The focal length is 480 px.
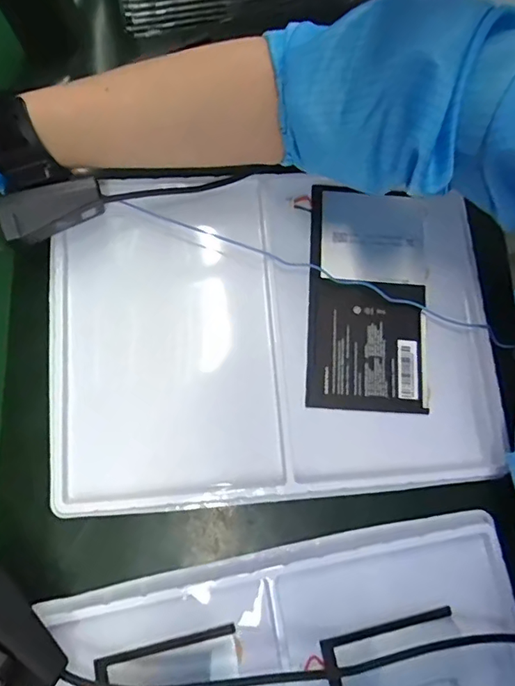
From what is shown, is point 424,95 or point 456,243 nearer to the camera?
point 424,95

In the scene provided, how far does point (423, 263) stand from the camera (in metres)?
0.380

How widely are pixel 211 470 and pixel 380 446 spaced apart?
12.2 centimetres

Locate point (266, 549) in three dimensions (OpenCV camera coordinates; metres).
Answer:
(0.006, 0.140, 0.345)

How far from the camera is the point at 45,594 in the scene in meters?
0.327

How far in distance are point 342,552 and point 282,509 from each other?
4.7 centimetres

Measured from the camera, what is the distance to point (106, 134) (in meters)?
0.292

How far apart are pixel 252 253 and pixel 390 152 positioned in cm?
12.6

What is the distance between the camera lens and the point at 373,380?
0.364 metres

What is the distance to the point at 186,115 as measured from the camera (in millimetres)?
281

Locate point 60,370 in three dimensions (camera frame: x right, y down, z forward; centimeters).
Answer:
(-14.2, 1.9, 34.2)

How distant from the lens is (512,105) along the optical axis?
0.740ft

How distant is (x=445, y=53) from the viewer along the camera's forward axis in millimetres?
219

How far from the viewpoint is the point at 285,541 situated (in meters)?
0.348

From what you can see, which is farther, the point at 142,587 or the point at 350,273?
the point at 350,273

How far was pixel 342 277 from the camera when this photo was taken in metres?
0.371

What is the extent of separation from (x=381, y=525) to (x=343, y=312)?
0.504ft

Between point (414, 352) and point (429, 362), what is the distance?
0.050 feet

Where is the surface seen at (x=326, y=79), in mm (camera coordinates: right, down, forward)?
(38, -143, 250)

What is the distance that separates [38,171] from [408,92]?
0.228 meters

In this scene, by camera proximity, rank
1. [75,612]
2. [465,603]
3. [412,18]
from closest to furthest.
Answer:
[412,18], [75,612], [465,603]

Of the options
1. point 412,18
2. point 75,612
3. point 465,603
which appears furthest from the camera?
point 465,603

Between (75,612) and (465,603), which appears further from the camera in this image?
(465,603)
